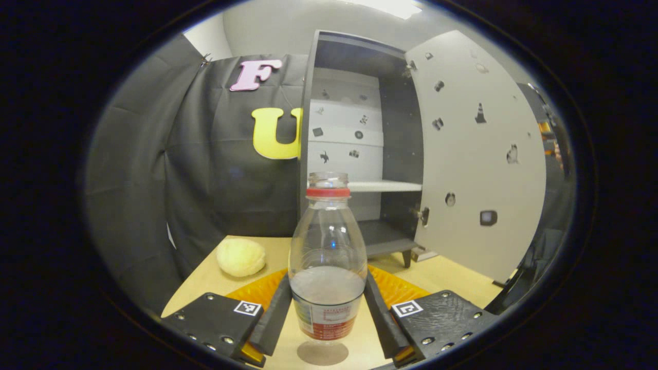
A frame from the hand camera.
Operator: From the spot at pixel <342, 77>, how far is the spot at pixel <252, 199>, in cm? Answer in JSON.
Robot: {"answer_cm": 85.4}
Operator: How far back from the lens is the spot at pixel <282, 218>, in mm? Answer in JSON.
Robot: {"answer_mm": 814}
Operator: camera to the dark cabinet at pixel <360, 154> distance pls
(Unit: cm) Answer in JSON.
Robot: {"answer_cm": 71.6}
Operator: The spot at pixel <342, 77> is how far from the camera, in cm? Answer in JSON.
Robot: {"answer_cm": 66.6}
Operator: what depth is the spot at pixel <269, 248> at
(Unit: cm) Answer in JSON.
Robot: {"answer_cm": 68.3}
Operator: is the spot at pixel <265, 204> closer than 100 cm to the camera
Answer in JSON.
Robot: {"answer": true}
